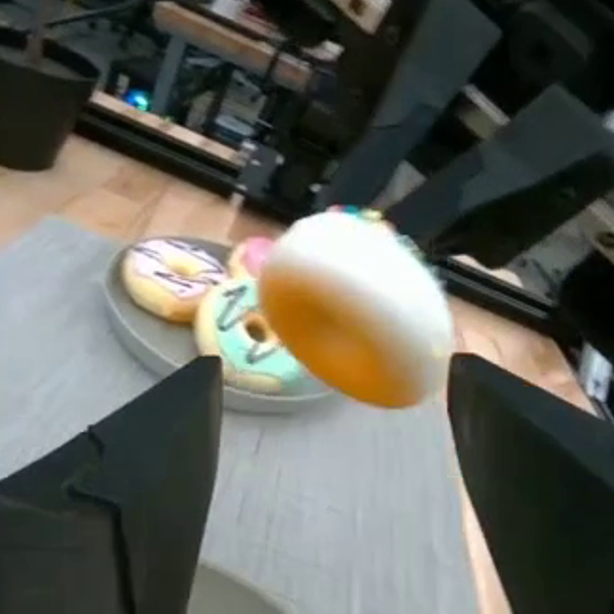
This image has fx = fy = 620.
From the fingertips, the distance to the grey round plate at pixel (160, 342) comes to 12.5 inches.
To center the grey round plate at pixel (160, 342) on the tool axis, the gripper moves 3.7 inches to the left and 4.9 inches down.
